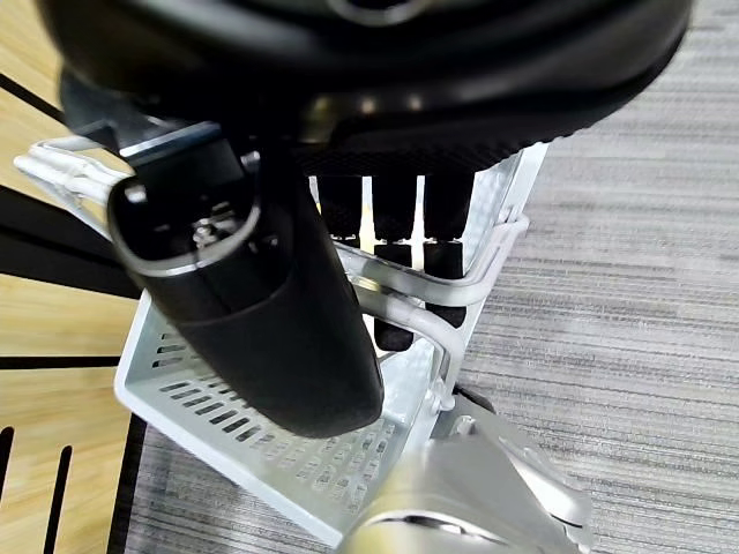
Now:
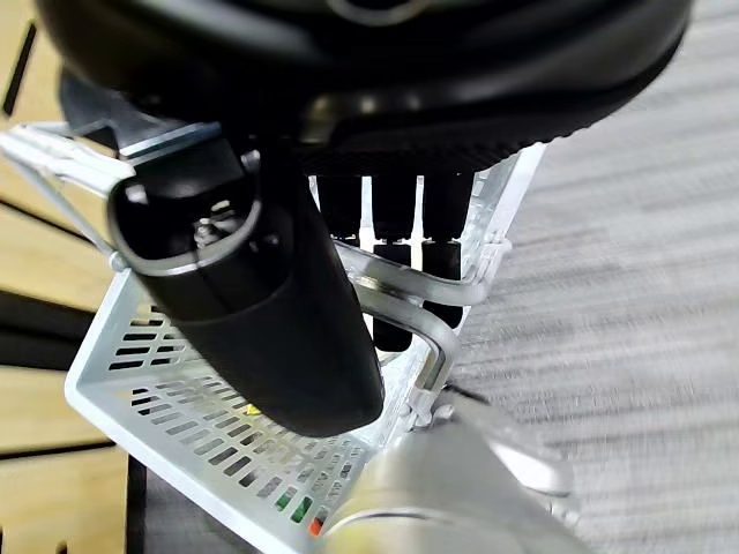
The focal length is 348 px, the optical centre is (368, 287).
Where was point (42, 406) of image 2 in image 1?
[52, 325]
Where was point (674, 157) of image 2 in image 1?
out of view
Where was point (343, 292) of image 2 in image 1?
on the gripper
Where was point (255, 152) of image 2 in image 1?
on the gripper
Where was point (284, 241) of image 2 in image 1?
on the gripper
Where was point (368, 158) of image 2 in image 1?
on the gripper
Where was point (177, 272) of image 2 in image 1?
on the gripper
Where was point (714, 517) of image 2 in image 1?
out of view
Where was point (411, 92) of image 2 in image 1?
on the gripper
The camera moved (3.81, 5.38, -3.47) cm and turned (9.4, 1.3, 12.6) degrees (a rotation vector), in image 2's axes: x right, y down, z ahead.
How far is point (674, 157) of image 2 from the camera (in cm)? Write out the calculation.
Same point in image 1: out of view, so can't triangulate
Depth ≈ 59.7 cm
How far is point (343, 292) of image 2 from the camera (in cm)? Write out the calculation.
Same point in image 1: it moves with the camera, so can't triangulate
Depth ≈ 6.1 cm
